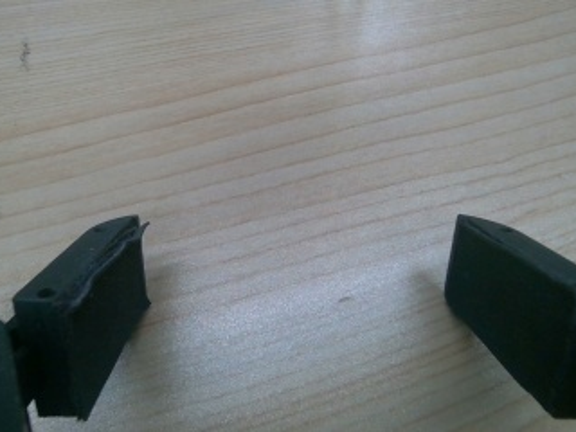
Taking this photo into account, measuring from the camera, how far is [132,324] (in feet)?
0.280

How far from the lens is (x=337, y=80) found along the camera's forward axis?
0.462 feet

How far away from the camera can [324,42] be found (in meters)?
0.150

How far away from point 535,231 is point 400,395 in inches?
2.48

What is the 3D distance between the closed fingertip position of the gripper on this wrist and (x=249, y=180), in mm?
22

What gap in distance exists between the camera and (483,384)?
0.098 metres

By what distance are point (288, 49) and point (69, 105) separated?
82 mm

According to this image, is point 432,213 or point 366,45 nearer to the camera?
point 432,213

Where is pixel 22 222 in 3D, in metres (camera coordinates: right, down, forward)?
(-0.078, 0.002, 0.107)

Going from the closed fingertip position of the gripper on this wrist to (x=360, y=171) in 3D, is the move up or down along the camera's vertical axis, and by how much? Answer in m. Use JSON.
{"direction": "up", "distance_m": 0.020}

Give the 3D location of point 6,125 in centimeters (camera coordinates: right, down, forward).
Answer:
(-9.5, -3.1, 12.2)

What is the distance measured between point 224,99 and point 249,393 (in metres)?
0.093

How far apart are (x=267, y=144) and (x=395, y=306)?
62 mm

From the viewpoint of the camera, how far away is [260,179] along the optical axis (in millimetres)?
120

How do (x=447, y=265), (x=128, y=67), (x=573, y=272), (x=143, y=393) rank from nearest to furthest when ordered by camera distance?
(x=573, y=272), (x=143, y=393), (x=447, y=265), (x=128, y=67)

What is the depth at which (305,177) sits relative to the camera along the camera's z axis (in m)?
0.121

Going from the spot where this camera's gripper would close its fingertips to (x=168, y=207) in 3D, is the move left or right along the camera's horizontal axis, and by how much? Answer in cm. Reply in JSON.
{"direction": "left", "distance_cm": 3.6}

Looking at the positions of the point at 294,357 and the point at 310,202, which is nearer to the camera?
the point at 294,357

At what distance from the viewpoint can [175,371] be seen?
9.3 cm

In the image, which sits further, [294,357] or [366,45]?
[366,45]

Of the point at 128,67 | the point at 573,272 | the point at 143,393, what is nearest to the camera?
the point at 573,272

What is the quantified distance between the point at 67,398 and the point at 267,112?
0.101m

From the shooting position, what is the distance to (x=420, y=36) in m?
0.155

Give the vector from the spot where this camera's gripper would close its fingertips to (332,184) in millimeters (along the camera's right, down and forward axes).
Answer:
(13, -16, 7)

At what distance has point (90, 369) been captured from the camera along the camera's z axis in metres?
0.064

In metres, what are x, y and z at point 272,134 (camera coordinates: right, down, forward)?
(-0.005, -0.027, 0.128)

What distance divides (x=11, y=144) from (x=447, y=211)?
13.9 centimetres
